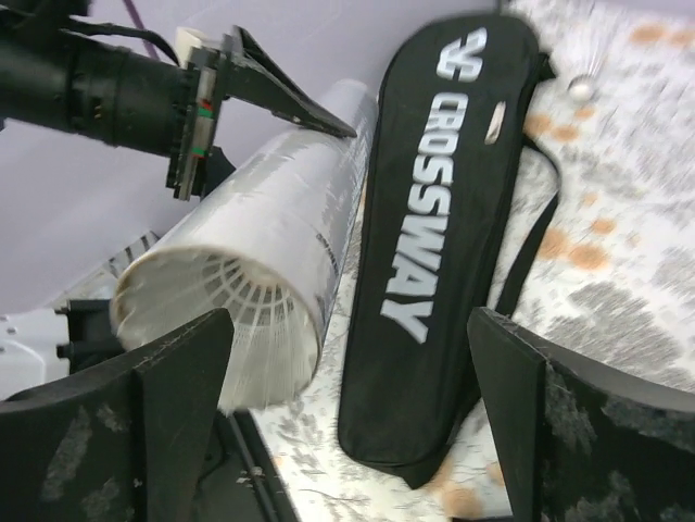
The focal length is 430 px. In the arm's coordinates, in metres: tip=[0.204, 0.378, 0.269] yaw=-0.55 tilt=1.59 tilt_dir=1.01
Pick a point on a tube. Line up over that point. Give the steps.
Tube: pixel (273, 218)
Where the gripper would land: (346, 321)
Gap right in the picture ≈ -0.014 m
Gap up in the picture ≈ 0.024 m
Picture right, in the arm's axes = (cos(yaw), sin(yaw)) = (cos(-0.55), sin(-0.55)) = (0.853, -0.523)
Picture up, in the arm's axes = (-sin(yaw), cos(yaw)) = (0.523, 0.853)
Move = gap right × picture right + gap up × picture up = -0.014 × (0.853, -0.523) + 0.024 × (0.523, 0.853) = (0.001, 0.028) m
New position = tip + move = (0.204, 0.378) + (0.001, 0.028) = (0.205, 0.406) m
Distance to move = √(0.001² + 0.028²) = 0.028 m
Lined up before the move (within 0.02 m)? 0.028 ≥ 0.02, so no
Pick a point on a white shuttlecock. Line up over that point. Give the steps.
White shuttlecock: pixel (218, 299)
Where the gripper would land: (346, 321)
Gap right in the picture ≈ -0.045 m
Gap up in the picture ≈ 0.011 m
Picture right, in the arm's axes = (cos(yaw), sin(yaw)) = (cos(-0.55), sin(-0.55)) = (0.853, -0.523)
Picture up, in the arm's axes = (-sin(yaw), cos(yaw)) = (0.523, 0.853)
Move = gap right × picture right + gap up × picture up = -0.045 × (0.853, -0.523) + 0.011 × (0.523, 0.853) = (-0.033, 0.033) m
New position = tip + move = (0.204, 0.378) + (-0.033, 0.033) = (0.171, 0.411) m
Distance to move = √((-0.033)² + 0.033²) = 0.047 m
Lined up before the move (within 0.02 m)? 0.047 ≥ 0.02, so no
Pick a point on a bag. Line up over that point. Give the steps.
Bag: pixel (445, 240)
Where the gripper would land: (346, 321)
Gap right in the picture ≈ 0.030 m
Gap up in the picture ≈ 0.239 m
Picture right, in the arm's axes = (cos(yaw), sin(yaw)) = (cos(-0.55), sin(-0.55)) = (0.853, -0.523)
Picture up, in the arm's axes = (-sin(yaw), cos(yaw)) = (0.523, 0.853)
Move = gap right × picture right + gap up × picture up = 0.030 × (0.853, -0.523) + 0.239 × (0.523, 0.853) = (0.151, 0.188) m
New position = tip + move = (0.204, 0.378) + (0.151, 0.188) = (0.355, 0.566) m
Distance to move = √(0.151² + 0.188²) = 0.241 m
Lined up before the move (within 0.02 m)? 0.241 ≥ 0.02, so no
